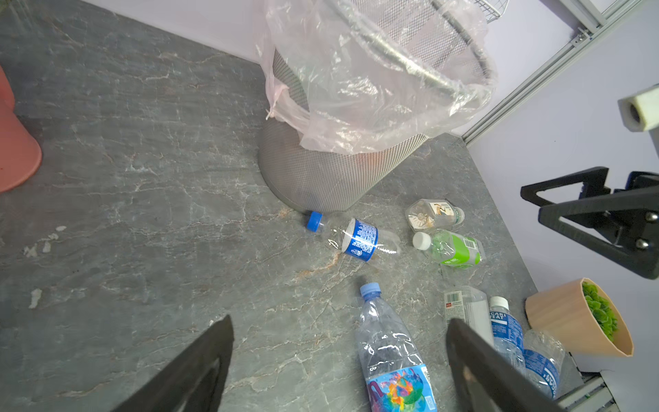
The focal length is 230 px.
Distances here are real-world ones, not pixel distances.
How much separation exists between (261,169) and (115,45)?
0.323 m

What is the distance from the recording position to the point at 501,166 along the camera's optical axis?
31.45 inches

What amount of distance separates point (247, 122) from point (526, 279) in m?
0.782

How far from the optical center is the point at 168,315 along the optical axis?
10.43 inches

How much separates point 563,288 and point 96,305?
2.609 feet

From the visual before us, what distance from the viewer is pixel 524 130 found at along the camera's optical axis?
0.751 meters

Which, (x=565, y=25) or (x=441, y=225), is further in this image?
(x=565, y=25)

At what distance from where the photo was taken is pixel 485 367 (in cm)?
7.0

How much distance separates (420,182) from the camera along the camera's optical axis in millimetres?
613

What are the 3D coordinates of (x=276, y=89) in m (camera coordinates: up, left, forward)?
(0.097, 0.052, 0.213)

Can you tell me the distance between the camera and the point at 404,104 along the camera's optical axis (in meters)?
0.204

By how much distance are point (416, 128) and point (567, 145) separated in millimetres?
734

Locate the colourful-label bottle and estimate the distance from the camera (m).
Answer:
(389, 349), 0.311 m

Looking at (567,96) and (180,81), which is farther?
(567,96)

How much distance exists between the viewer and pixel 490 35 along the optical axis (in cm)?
60.3

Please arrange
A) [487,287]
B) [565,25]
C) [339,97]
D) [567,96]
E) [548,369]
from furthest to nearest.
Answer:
[567,96]
[565,25]
[487,287]
[548,369]
[339,97]

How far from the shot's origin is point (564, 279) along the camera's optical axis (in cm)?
60.5

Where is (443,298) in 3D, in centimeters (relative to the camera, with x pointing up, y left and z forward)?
(-17.9, -21.9, 46.3)
